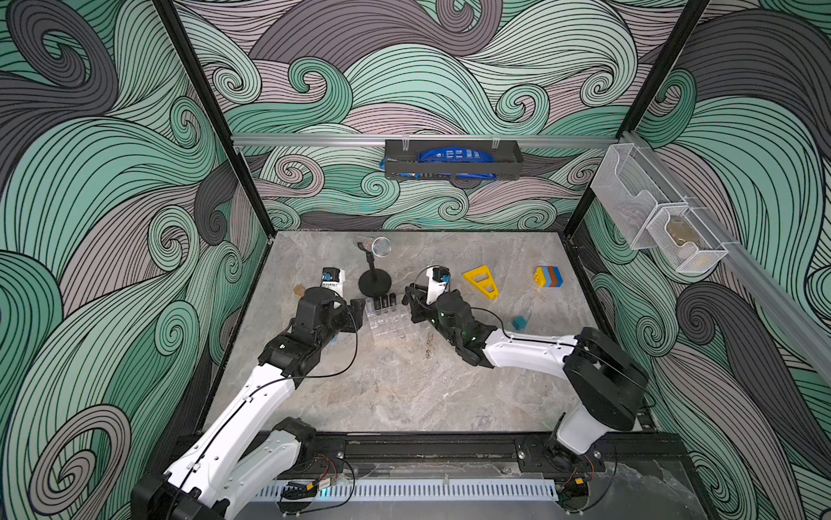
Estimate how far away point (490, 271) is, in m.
1.10
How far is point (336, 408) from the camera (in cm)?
82.0
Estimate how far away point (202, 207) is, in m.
0.87
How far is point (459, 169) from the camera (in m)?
0.92
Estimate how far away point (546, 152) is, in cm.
102.9
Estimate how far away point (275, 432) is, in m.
0.64
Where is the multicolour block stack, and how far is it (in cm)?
(543, 276), 106.5 cm
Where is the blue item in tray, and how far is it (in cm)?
(447, 154), 94.5 cm
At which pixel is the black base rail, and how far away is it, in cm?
(327, 450), 73.6 cm
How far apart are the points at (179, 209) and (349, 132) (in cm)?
50.4
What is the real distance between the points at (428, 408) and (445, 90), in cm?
86.2
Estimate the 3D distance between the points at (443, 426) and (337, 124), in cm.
89.5
